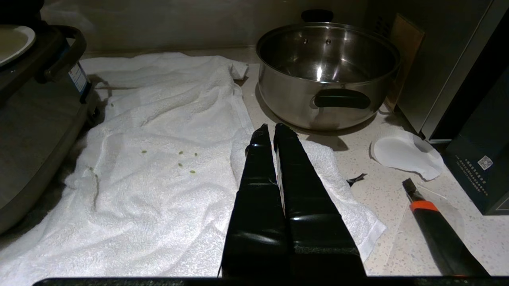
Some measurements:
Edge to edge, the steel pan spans 8.2 inches.
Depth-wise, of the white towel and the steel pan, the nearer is the steel pan.
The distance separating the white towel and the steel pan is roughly 10.0 inches.
